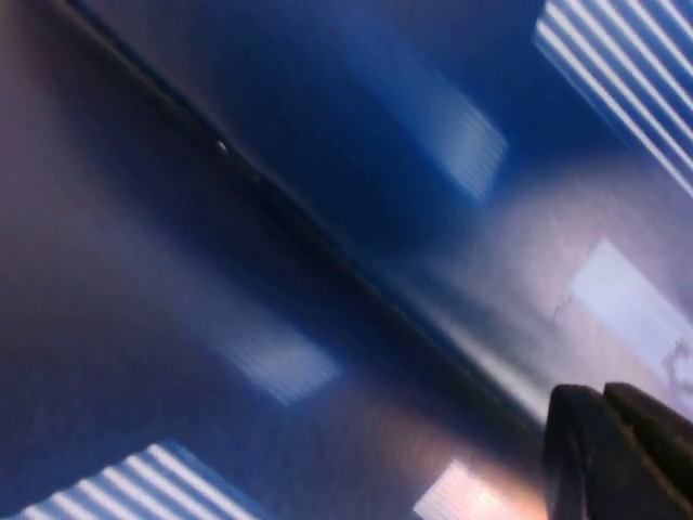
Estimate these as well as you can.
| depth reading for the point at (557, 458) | 0.107 meters. |
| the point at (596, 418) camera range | 0.096 meters. |
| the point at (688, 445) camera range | 0.088 meters. |
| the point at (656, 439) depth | 0.091 meters. |
